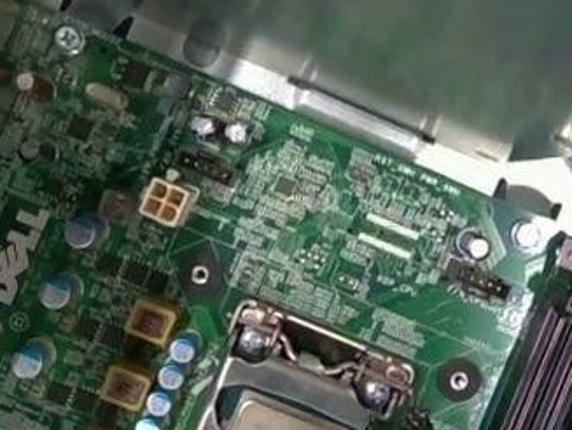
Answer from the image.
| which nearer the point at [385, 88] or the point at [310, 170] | The point at [385, 88] |
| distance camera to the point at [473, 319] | 18.6 cm |
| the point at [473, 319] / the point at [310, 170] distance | 6.0 cm |
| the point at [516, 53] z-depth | 8.2 cm |
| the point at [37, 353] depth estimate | 18.5 cm |
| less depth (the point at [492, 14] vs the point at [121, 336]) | The point at [492, 14] |
